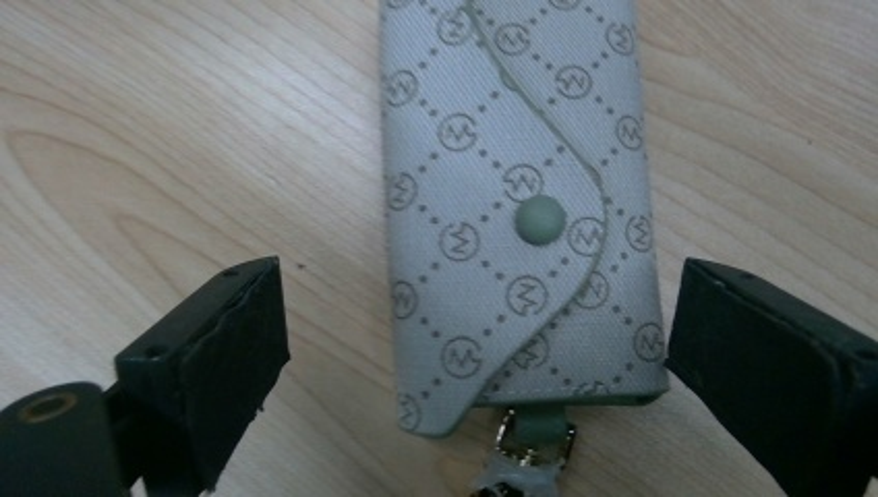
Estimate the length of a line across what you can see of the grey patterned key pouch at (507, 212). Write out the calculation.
True size: about 6.1 cm
Endpoints: (389, 219), (649, 204)
Apparent size = sqrt((649 - 389)^2 + (219 - 204)^2) = 260 px
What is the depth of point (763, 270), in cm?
12.0
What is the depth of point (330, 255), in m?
0.122
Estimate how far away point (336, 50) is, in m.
0.127
